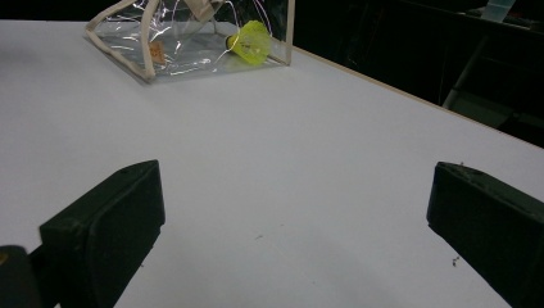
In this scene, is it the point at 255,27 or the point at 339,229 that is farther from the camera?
the point at 255,27

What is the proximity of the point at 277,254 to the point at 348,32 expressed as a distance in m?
1.836

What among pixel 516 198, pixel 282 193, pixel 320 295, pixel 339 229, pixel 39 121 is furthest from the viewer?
pixel 39 121

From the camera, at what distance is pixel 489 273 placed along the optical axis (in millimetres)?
71

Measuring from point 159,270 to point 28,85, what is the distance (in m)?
0.268

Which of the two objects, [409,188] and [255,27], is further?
[255,27]

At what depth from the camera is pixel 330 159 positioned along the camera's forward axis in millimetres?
261

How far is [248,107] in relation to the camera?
32.4 centimetres

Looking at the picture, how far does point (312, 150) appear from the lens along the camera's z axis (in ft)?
0.882

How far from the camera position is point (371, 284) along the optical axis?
0.528 ft

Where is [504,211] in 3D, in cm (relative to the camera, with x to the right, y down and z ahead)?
(5.6, 1.3, 6.6)

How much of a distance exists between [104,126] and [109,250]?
0.223m

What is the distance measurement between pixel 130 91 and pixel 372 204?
0.275m

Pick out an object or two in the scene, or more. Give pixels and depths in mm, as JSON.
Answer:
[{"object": "bag", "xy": [186, 48], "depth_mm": 444}]

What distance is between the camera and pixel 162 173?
0.210m

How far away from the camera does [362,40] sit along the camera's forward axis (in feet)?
5.753

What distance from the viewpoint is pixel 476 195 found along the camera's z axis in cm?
7.3

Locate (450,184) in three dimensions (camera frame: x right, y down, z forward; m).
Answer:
(0.052, 0.008, 0.080)
